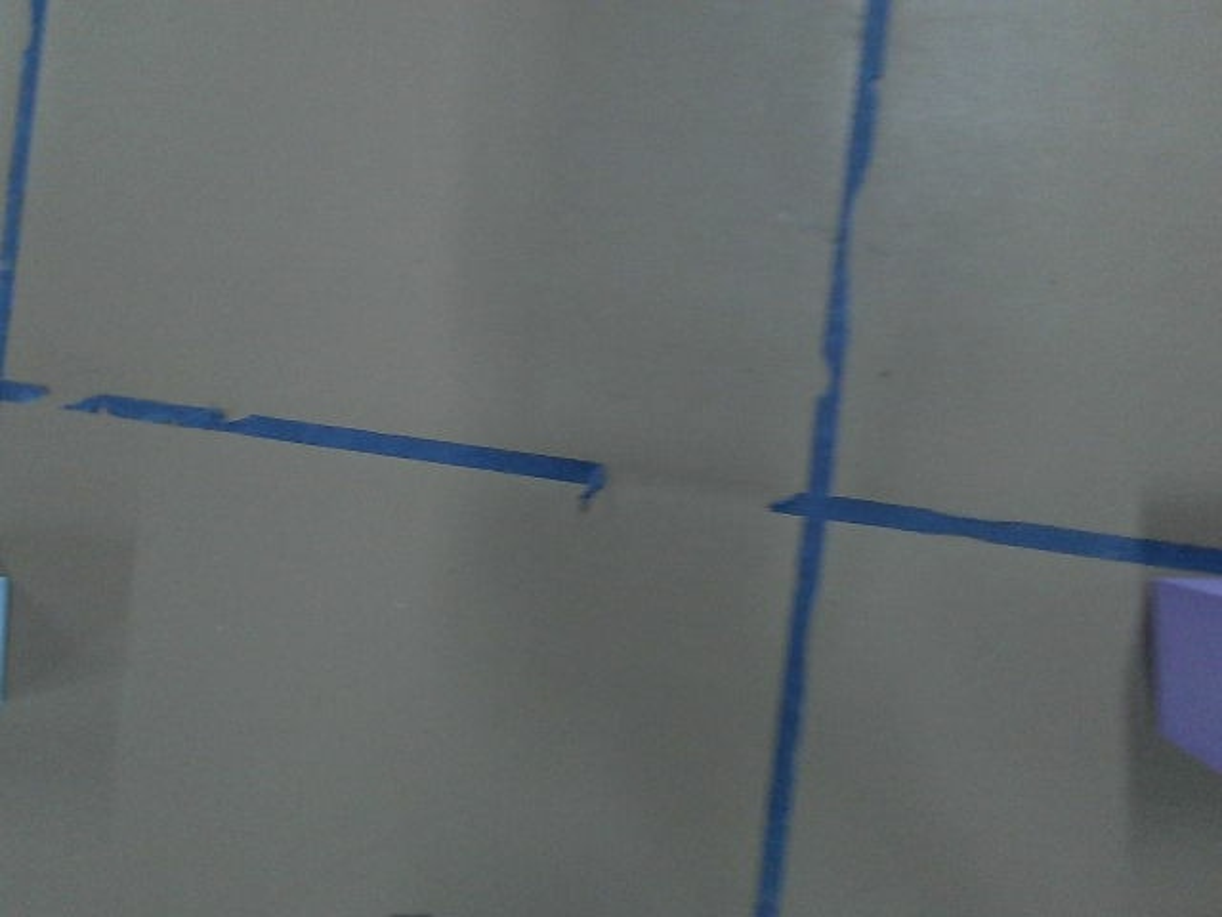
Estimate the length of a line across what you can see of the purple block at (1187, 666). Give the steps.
Physical size ~ 6.3 cm
Edges: (1187, 579), (1187, 751)
Size in pixels = 751 - 579 = 172 px
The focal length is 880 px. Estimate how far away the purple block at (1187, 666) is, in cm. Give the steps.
Depth = focal length * physical size / size in pixels = 880 * 6.3 / 172 = 32.2 cm
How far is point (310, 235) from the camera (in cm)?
40.0
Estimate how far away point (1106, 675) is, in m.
0.343
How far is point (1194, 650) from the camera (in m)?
0.317
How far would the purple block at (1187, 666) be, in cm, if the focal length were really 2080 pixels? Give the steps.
Depth = focal length * physical size / size in pixels = 2080 * 6.3 / 172 = 76.2 cm
